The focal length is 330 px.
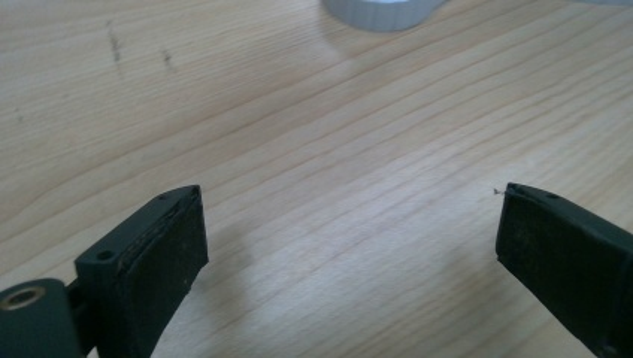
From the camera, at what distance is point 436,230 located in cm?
11.0

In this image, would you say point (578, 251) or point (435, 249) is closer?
point (578, 251)

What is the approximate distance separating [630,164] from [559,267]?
8.5cm

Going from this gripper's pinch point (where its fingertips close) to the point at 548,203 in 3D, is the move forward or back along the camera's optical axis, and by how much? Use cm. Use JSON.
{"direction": "back", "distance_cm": 3.9}

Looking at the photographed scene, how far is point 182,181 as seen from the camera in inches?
4.72

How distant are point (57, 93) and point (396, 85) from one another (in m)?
0.146

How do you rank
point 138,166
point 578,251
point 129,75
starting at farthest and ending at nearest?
point 129,75 > point 138,166 > point 578,251

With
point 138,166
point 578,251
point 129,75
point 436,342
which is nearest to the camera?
point 578,251

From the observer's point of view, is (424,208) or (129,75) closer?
(424,208)

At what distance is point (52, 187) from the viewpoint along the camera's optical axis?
0.389 ft

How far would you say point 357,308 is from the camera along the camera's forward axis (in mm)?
99

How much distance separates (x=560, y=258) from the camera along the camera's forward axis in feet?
0.233

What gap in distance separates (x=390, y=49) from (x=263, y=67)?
59 millimetres

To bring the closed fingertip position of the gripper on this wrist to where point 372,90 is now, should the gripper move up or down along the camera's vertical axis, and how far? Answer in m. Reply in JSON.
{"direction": "up", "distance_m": 0.045}

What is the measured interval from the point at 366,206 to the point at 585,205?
0.256ft

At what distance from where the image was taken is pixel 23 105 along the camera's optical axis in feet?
0.446

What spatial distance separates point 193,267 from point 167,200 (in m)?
0.019

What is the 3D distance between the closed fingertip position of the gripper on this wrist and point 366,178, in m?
0.013

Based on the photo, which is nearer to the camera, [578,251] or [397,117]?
[578,251]

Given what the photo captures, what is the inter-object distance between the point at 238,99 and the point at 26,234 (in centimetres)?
8.9

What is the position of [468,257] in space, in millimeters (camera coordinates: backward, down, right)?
(-106, 26, 50)

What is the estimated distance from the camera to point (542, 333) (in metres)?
0.096

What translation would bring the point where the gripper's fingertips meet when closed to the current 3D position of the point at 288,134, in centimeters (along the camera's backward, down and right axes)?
(-1.5, -2.5, -2.1)

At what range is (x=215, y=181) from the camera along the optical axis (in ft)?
0.392

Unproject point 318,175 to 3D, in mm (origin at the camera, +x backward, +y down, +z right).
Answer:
(-120, -1, 1)

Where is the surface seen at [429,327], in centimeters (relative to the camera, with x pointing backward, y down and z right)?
(-9.7, 4.5, 3.4)

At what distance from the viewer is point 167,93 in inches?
5.45
